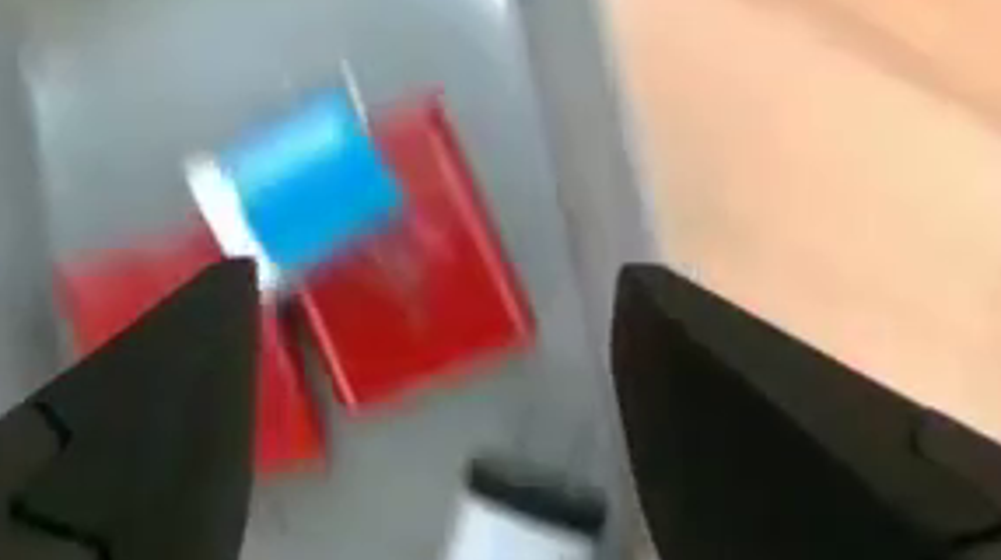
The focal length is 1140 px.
the blue plug at pixel column 306, row 173 measured width - 35 mm
range to the red block at pixel column 404, row 292 - 241 mm
distance from the red block at pixel column 404, row 292 to the blue plug at pixel column 306, row 173 - 41 mm
